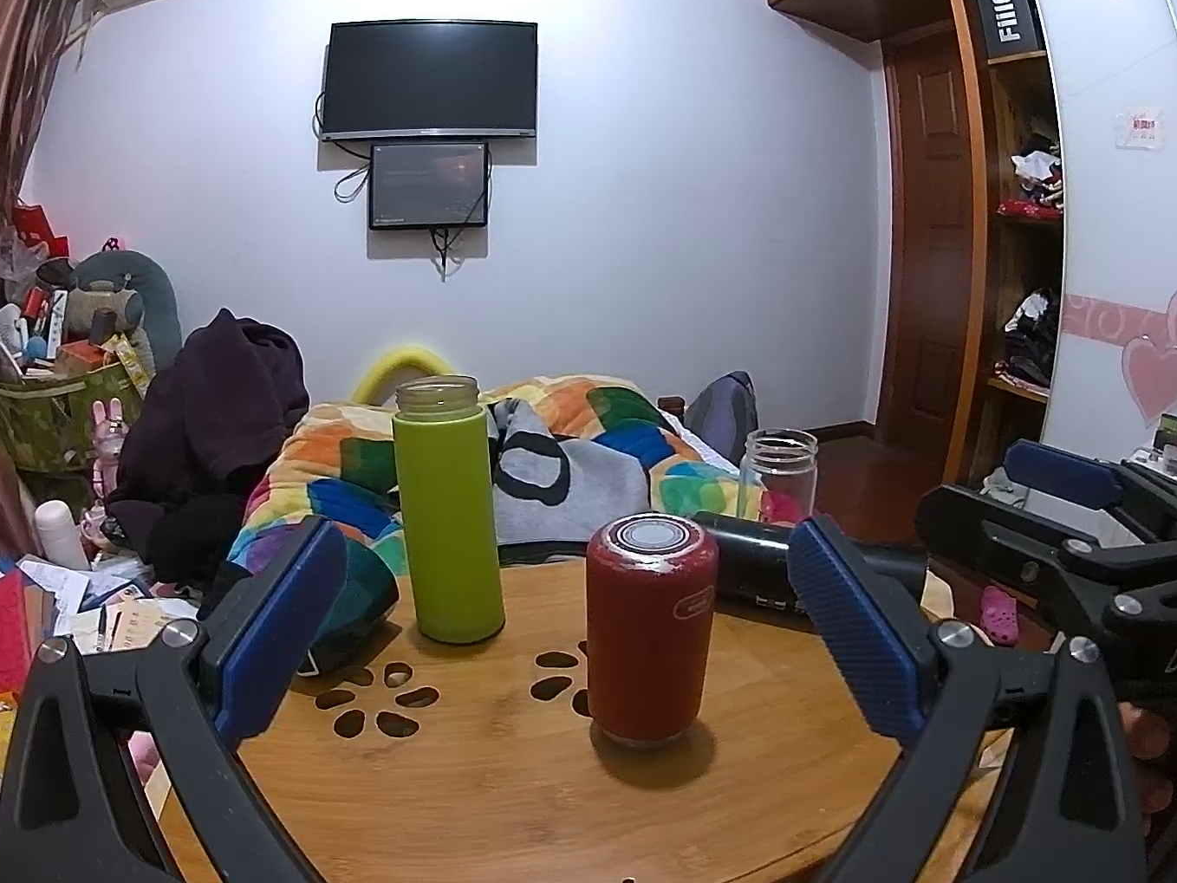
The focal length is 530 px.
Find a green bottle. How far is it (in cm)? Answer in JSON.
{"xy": [448, 511], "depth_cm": 31.7}
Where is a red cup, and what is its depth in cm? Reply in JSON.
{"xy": [650, 633], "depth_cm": 20.6}
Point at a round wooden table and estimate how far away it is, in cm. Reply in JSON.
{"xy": [483, 806], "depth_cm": 19.1}
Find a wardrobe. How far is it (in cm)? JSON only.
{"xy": [1018, 243], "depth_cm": 118.1}
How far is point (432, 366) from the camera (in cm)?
182.1
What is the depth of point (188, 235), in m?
1.486
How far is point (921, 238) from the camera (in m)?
2.011
